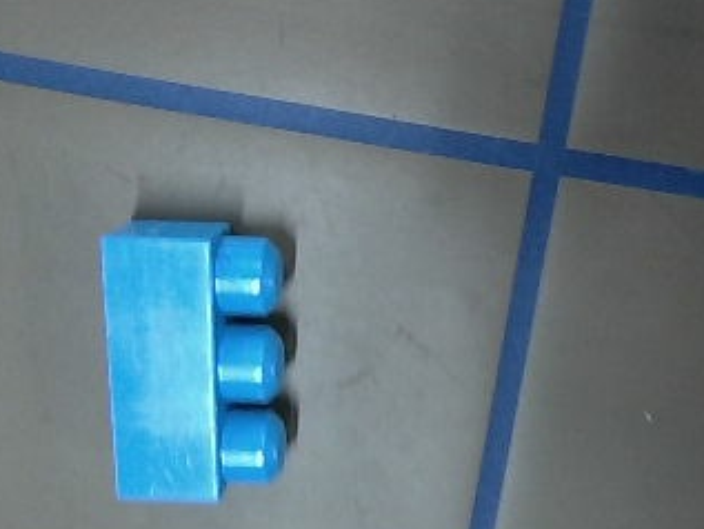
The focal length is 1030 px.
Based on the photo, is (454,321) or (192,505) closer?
(454,321)

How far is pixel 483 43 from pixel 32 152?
16.6 cm

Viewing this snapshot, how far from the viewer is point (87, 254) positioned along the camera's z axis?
39.2 centimetres

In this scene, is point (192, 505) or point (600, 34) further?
point (192, 505)

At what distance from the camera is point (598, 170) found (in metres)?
0.362

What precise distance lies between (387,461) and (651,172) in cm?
14.8

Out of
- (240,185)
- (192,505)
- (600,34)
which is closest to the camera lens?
(600,34)

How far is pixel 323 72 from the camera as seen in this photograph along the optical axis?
1.201 feet

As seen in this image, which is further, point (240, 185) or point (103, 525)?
point (103, 525)

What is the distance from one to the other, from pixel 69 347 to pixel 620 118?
221mm

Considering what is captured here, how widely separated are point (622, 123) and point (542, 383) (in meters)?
0.100

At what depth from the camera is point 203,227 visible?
37.1 cm

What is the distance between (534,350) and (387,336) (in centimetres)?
5.5

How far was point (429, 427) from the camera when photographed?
1.284 ft

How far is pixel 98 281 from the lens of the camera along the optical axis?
394 millimetres

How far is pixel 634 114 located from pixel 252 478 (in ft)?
0.620

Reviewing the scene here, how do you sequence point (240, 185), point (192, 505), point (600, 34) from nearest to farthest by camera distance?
point (600, 34) → point (240, 185) → point (192, 505)

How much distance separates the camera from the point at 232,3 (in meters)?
0.365

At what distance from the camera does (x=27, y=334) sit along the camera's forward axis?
40.1 cm

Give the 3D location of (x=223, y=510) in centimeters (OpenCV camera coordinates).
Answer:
(-5.1, 9.7, 40.9)

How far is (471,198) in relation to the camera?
37.0cm

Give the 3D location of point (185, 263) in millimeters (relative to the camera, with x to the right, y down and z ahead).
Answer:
(-56, 0, 355)

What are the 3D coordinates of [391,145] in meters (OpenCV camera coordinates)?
(0.014, -0.042, 0.369)
